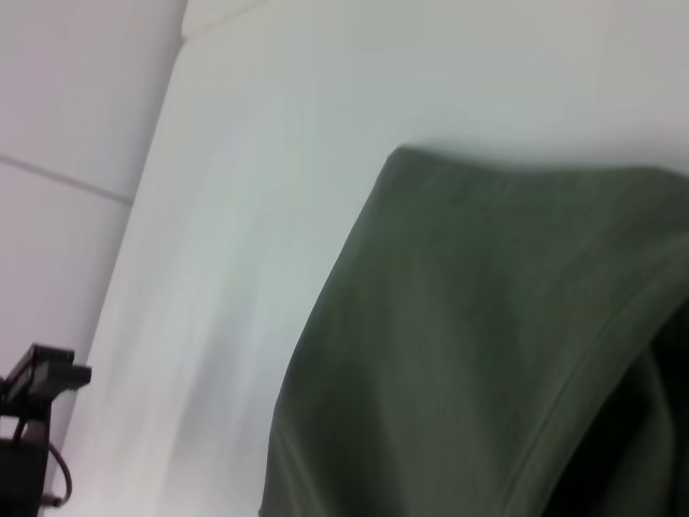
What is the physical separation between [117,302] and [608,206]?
24.18 inches

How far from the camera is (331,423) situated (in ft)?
1.230

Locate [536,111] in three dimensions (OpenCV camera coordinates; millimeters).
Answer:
(97, -77, 341)

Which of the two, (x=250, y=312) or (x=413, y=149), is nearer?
(x=413, y=149)

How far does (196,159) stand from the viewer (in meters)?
0.689

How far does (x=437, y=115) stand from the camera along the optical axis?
402 mm

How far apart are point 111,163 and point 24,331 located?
22.2cm

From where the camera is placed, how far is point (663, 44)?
294mm

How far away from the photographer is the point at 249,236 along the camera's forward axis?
0.553 metres

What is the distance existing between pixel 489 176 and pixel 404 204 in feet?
0.203

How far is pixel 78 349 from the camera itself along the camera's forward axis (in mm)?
787

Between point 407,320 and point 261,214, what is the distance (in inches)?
9.21

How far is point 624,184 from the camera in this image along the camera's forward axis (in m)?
0.281

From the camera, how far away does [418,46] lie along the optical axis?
17.19 inches

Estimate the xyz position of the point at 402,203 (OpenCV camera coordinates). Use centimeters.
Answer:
(3.1, -3.5, 39.7)

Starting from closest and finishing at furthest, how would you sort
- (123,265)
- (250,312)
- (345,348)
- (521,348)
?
(521,348), (345,348), (250,312), (123,265)

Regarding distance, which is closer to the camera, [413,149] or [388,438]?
[388,438]

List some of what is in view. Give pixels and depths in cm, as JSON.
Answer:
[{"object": "shirt", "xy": [484, 345], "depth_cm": 30.6}]
